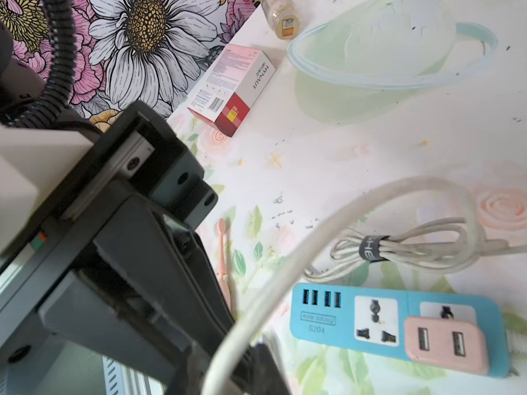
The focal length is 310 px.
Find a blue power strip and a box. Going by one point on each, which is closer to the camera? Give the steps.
Blue power strip: pixel (331, 311), depth ≈ 28.5 cm
Box: pixel (237, 76), depth ≈ 49.2 cm
Compare the depths: 28.5 < 49.2
Closer: blue power strip
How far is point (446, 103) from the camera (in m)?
0.32
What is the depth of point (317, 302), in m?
0.30
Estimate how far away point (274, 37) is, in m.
0.55
